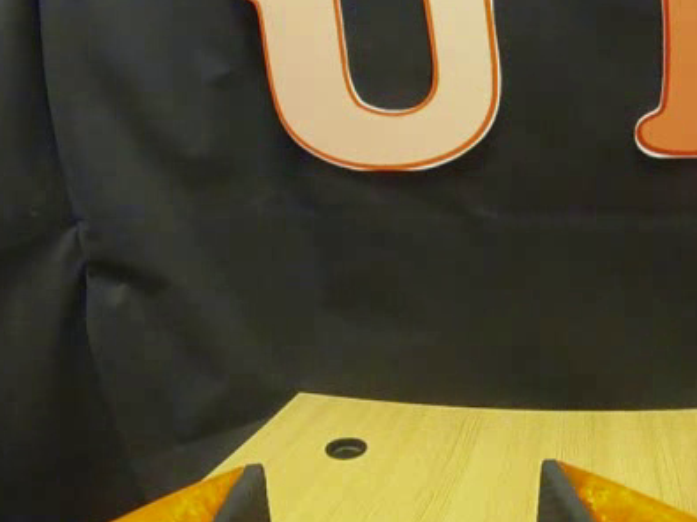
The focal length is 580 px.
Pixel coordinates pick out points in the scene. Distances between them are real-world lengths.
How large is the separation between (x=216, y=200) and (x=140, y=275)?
0.142 metres

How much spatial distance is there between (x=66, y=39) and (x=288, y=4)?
0.265 m

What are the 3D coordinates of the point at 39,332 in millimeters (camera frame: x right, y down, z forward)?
(-358, 97, 580)

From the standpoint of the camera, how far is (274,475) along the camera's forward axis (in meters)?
0.586

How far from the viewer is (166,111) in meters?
0.613

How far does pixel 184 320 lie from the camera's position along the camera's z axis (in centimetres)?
69.8

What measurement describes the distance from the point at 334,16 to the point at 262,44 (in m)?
0.110

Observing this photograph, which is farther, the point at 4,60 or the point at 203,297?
the point at 203,297

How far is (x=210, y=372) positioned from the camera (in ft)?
2.406

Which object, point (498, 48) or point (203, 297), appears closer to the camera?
point (498, 48)

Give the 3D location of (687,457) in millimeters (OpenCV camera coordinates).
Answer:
(361, 252, 501)

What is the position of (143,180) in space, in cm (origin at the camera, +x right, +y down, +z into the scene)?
(-24.4, -10.4, 63.2)

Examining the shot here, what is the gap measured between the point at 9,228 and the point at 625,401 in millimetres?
744

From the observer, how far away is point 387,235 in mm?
630

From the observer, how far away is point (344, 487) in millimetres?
554

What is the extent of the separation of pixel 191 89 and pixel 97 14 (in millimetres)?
158

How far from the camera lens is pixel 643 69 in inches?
18.00

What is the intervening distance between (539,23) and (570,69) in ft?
0.196

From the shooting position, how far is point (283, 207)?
0.669 m

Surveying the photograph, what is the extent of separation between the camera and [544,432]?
1.958ft
